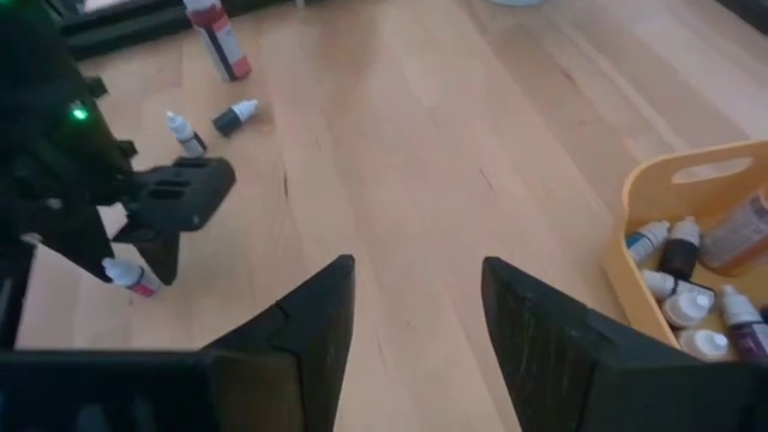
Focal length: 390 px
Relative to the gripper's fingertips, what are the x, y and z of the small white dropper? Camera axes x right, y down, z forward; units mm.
[-192, -93, 242]

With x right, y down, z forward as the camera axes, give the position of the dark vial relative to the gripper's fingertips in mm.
[-156, -114, 269]

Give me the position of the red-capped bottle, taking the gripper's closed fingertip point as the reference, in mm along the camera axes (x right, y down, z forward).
[-176, -192, 281]

